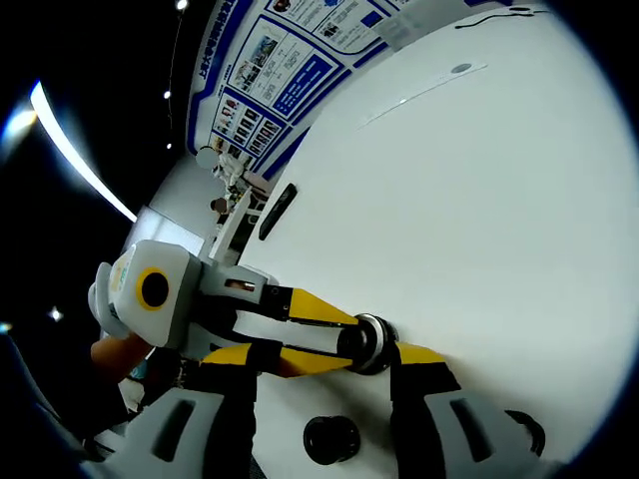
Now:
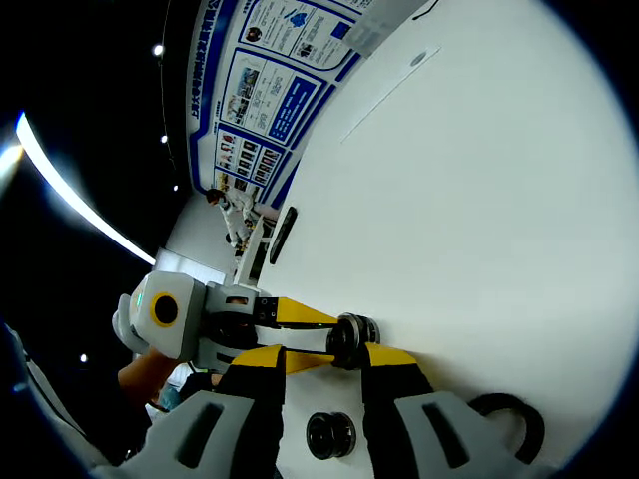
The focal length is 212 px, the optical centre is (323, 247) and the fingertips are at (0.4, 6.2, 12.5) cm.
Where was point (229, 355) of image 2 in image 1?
[219, 345]
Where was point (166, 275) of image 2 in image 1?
[157, 246]
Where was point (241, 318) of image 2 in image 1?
[242, 306]
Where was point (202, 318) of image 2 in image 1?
[193, 300]
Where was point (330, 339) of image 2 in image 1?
[345, 341]
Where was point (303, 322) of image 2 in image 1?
[320, 320]
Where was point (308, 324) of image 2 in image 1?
[324, 323]
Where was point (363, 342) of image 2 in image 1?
[388, 344]
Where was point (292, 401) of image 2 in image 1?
[287, 404]
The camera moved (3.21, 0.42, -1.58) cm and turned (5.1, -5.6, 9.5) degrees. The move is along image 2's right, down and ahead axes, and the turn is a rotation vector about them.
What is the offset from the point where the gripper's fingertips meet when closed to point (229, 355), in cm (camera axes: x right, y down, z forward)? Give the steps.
Match in image 1: (219, 345)
Lens distortion: too large to triangulate
Depth by eye ≈ 14.4 cm
Right of the camera ≈ -7.7 cm
Down from the camera ≈ 8.9 cm
Offset = (right, down, depth) − fingertips = (-7.7, 8.9, 14.4) − (0.4, 6.2, 12.5) = (-8.1, 2.7, 1.9) cm
Would closing now pinch that exact spot? no
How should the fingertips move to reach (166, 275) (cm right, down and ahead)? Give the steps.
Match in image 1: (157, 246)
Lens distortion: too large to triangulate
Depth by eye ≈ 13.3 cm
Right of the camera ≈ -12.5 cm
Down from the camera ≈ 2.3 cm
Offset = (right, down, depth) − fingertips = (-12.5, 2.3, 13.3) − (0.4, 6.2, 12.5) = (-12.9, -3.9, 0.8) cm
Would closing now pinch that exact spot? no
